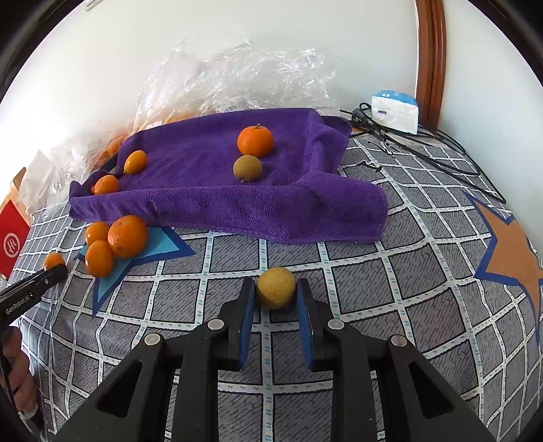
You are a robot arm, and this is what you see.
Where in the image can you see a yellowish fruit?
(276, 287)

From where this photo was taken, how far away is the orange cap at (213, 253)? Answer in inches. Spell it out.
Not found.

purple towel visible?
Yes.

